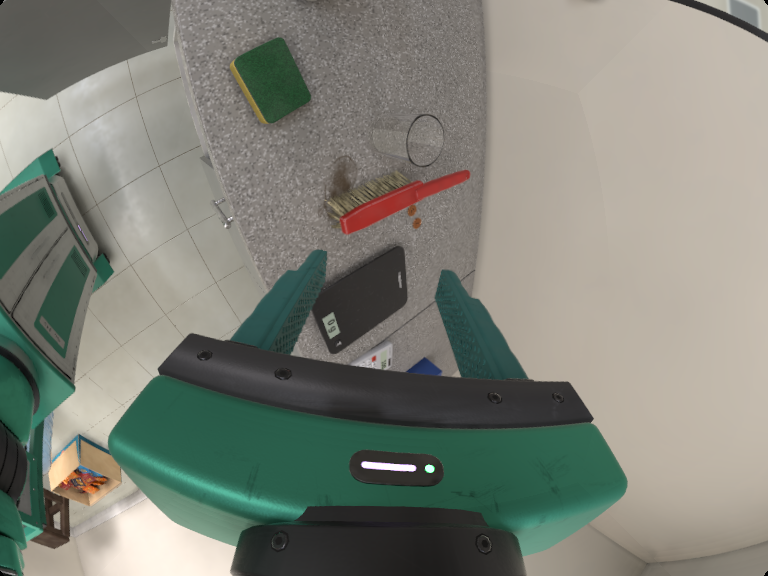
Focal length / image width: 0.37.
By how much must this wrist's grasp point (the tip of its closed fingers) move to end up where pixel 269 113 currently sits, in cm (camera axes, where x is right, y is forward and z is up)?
(-13.0, 6.0, 19.0)

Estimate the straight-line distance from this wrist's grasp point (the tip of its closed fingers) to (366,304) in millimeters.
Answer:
369

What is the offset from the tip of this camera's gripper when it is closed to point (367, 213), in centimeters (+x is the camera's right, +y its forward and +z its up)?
(-2.3, 19.9, 9.9)

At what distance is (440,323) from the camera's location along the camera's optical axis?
2.921ft

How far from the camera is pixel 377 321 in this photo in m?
0.626

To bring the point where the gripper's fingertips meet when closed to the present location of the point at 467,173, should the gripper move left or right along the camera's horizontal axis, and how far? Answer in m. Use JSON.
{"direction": "right", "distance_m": 0.158}

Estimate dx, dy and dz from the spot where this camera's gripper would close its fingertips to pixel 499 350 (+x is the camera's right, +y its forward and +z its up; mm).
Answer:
(51, -92, -37)

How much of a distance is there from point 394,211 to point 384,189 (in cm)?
4.2

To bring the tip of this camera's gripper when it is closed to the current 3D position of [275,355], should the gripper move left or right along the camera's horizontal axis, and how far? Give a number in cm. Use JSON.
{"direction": "left", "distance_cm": 3.0}

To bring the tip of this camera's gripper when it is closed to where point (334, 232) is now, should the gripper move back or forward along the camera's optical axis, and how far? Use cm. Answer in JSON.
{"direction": "forward", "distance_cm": 25.1}

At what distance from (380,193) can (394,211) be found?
0.045 meters

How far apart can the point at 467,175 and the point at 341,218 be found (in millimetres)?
272

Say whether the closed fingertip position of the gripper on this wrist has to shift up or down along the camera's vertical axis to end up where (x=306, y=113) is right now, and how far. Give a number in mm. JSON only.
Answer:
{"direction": "up", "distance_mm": 223}

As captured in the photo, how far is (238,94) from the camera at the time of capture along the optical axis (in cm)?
25.5

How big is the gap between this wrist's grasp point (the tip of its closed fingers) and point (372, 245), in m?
0.331

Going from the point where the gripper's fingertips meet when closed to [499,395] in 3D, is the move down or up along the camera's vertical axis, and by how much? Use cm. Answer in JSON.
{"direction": "down", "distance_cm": 4.0}

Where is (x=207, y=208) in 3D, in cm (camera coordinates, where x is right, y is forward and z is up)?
(-73.6, 101.1, 33.1)

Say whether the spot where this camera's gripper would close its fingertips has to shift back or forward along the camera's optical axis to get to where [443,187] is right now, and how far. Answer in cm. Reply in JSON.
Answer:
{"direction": "forward", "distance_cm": 26.5}

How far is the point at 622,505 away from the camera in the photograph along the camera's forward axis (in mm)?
703

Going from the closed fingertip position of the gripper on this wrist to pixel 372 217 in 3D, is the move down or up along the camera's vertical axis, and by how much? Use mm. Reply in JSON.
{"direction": "up", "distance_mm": 95}
